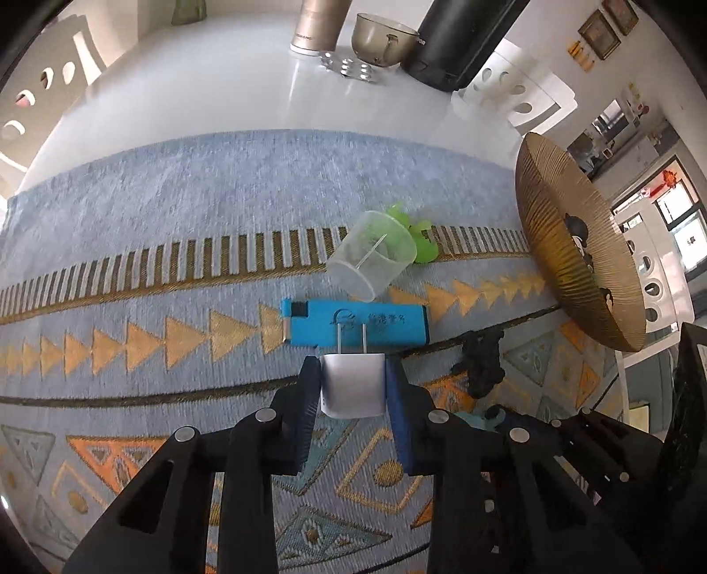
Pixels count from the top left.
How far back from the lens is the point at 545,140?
Roughly 0.221m
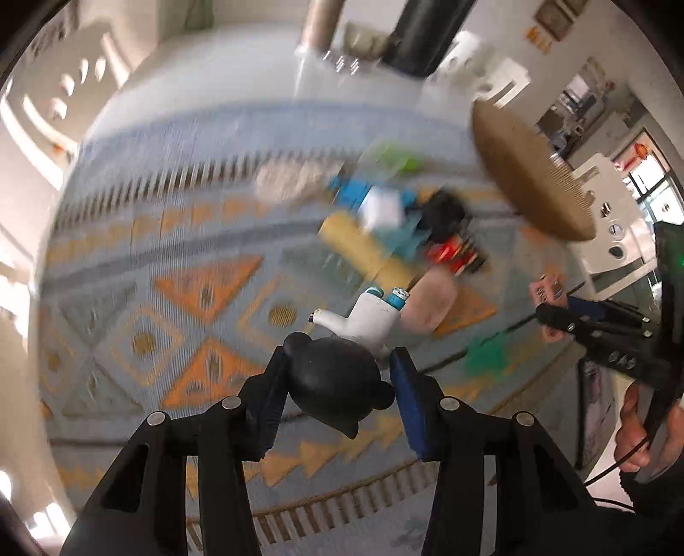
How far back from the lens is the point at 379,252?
Roughly 0.188m
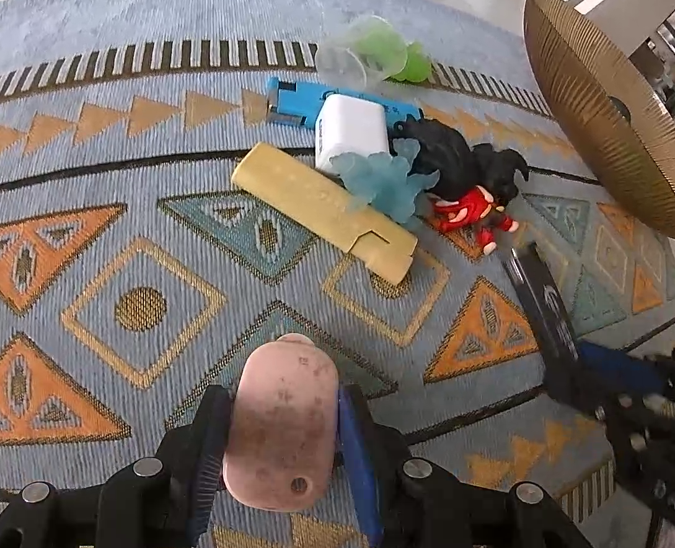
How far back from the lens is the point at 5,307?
Roughly 0.100m
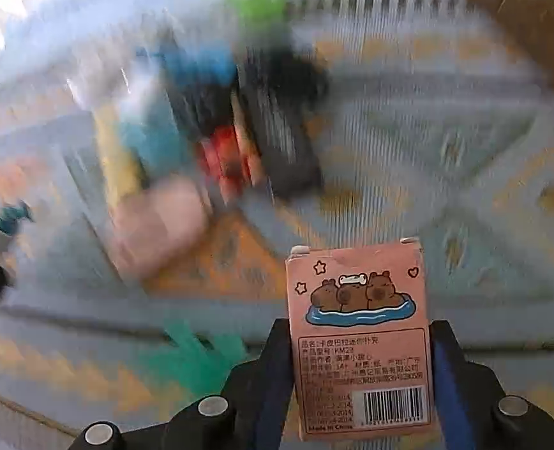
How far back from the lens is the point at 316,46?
Roughly 0.211m
